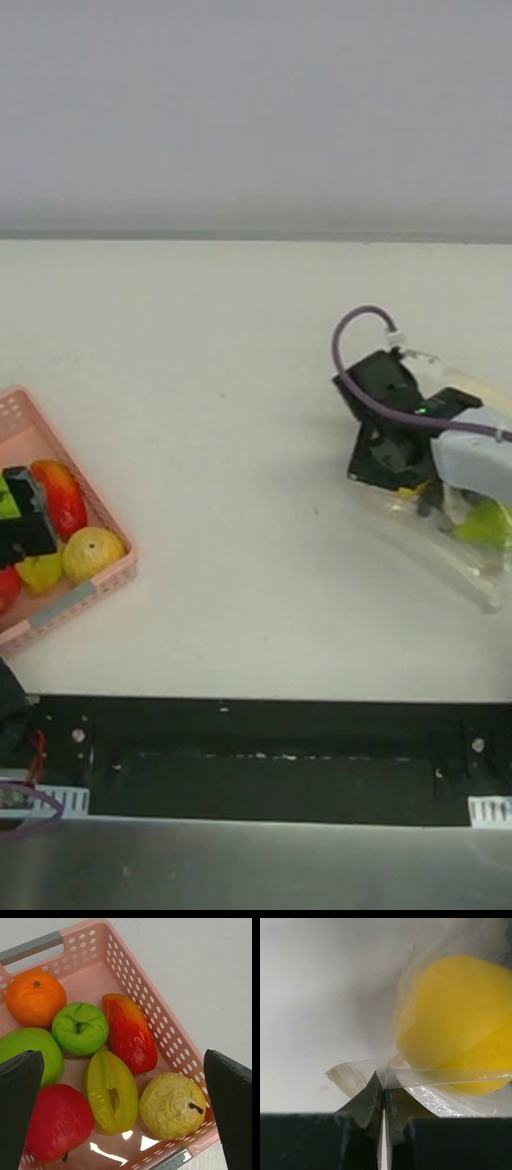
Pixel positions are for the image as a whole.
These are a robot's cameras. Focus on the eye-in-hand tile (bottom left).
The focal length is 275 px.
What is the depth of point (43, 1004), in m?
0.337
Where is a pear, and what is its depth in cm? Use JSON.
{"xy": [172, 1105], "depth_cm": 27.3}
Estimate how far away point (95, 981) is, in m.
0.426
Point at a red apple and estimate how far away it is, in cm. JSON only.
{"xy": [61, 1119], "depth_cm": 27.1}
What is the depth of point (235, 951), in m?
0.464
